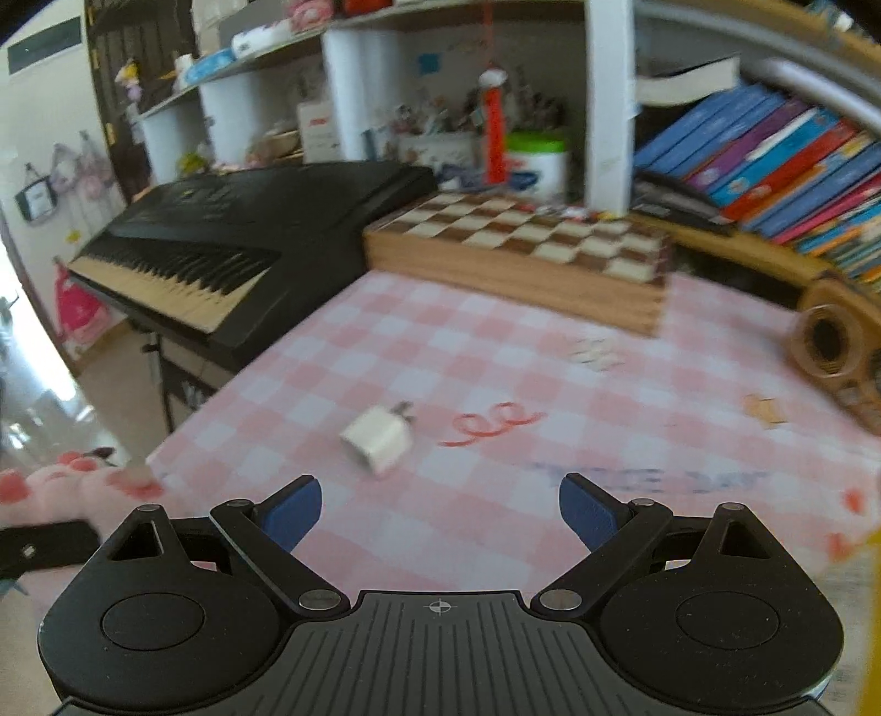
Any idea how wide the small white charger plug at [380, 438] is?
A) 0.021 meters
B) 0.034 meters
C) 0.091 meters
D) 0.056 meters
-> B) 0.034 meters
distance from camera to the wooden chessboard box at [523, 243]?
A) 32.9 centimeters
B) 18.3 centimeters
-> A) 32.9 centimeters
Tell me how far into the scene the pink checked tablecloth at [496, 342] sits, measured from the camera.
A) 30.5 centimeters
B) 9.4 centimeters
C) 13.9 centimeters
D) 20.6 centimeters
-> A) 30.5 centimeters
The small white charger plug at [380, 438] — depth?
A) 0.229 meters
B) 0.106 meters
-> A) 0.229 meters
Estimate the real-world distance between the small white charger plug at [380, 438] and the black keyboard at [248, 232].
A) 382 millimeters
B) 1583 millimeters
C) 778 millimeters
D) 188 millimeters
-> A) 382 millimeters
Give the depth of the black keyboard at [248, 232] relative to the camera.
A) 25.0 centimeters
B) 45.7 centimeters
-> B) 45.7 centimeters
